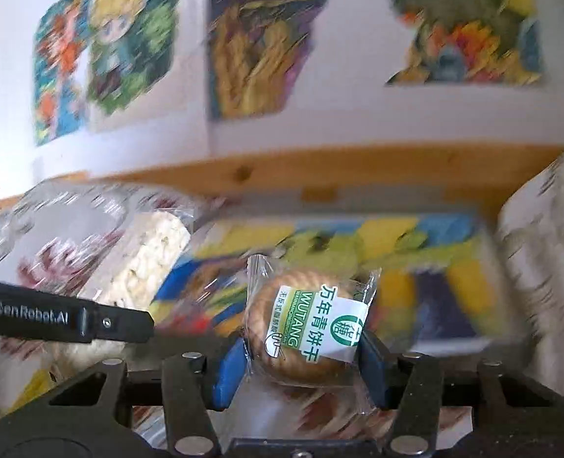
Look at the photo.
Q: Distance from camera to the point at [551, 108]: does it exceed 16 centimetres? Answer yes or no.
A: yes
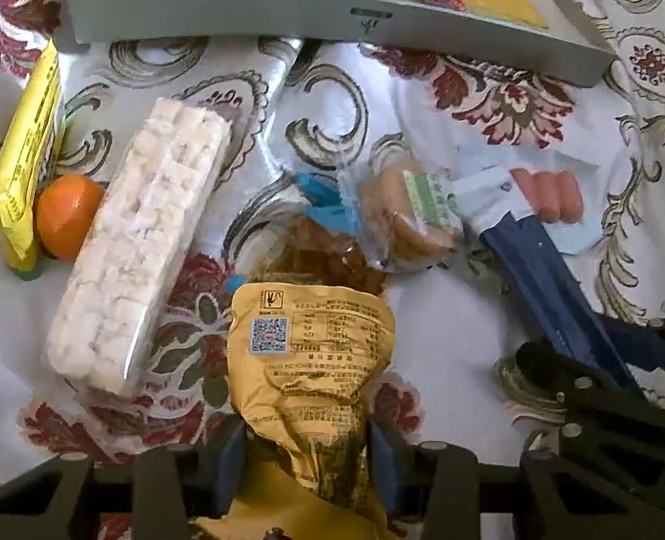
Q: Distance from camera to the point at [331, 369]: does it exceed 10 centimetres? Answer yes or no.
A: yes
